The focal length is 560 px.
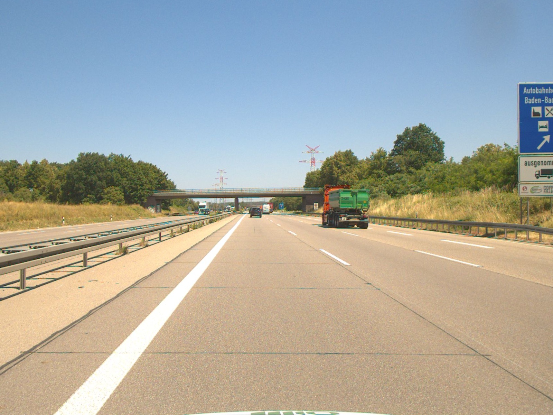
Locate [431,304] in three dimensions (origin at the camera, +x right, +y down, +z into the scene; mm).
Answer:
(2540, 1511, 9192)

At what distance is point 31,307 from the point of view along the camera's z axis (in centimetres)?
855

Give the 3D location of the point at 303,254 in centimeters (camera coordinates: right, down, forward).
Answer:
(90, 152, 1877)

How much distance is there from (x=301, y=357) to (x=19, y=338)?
129 inches

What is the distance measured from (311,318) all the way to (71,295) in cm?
441

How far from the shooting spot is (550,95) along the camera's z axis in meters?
33.5

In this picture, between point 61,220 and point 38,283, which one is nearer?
point 38,283

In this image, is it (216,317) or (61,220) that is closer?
(216,317)

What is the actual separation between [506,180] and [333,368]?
152 feet

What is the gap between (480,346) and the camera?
6.38m

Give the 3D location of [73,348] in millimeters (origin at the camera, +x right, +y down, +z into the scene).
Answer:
(-2200, 1451, 5998)

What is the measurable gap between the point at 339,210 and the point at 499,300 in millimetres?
40189

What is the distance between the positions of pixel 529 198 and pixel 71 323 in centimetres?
3616

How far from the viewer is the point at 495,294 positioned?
10.3 meters

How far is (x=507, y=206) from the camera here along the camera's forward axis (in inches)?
1546

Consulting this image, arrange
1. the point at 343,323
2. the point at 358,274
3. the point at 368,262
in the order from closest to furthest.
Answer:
the point at 343,323
the point at 358,274
the point at 368,262

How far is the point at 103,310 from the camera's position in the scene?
27.2 ft

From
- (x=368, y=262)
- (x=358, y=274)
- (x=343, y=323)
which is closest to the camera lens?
(x=343, y=323)

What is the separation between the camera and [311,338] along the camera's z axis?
6653 mm

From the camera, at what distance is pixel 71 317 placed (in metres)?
7.72

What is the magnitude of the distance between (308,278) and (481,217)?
97.5ft

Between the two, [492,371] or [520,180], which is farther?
[520,180]

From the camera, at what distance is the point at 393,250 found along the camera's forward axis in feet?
70.0
